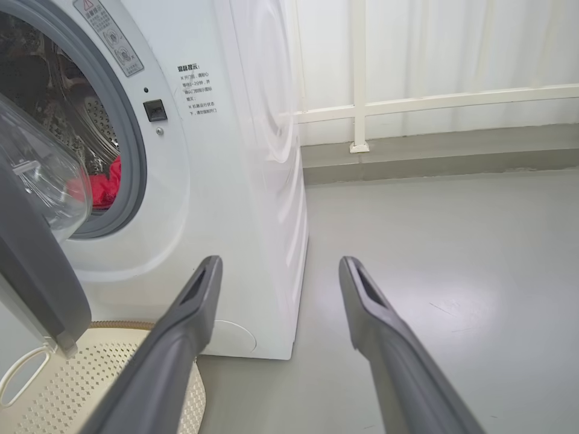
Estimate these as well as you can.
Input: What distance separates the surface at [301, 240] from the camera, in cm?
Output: ~75.6 centimetres
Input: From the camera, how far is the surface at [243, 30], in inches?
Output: ~13.8 inches
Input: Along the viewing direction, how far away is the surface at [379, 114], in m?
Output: ~1.260 metres
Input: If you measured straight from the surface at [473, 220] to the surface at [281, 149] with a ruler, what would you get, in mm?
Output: ~679 millimetres
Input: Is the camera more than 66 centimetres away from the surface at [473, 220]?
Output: yes
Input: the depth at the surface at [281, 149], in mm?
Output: ~553 millimetres
